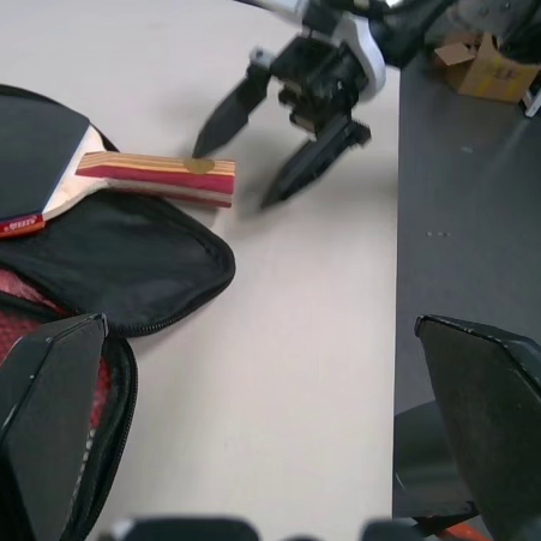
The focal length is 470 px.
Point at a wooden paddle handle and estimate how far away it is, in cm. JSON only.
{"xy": [204, 180], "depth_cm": 29.7}
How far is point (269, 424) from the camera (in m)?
0.225
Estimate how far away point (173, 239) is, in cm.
28.3
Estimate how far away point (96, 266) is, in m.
0.253
